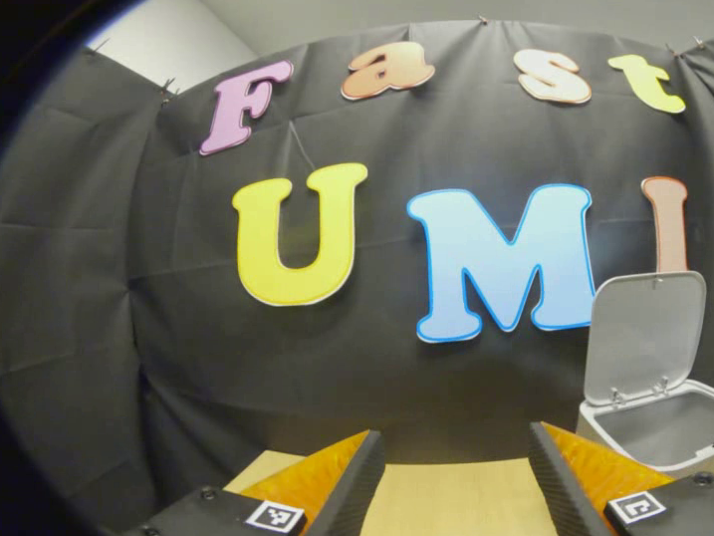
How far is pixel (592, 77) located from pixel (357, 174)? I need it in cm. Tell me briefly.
About 69.1cm.
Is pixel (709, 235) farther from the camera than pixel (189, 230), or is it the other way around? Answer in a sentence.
I think pixel (189, 230).
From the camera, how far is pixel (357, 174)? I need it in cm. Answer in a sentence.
Pixel (357, 174) sits about 72.0cm away.
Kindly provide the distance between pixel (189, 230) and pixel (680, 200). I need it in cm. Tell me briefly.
About 130.8cm.
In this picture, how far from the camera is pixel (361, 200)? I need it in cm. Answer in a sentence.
The depth is 71.7cm.
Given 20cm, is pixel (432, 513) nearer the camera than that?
no
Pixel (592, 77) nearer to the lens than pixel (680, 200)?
no
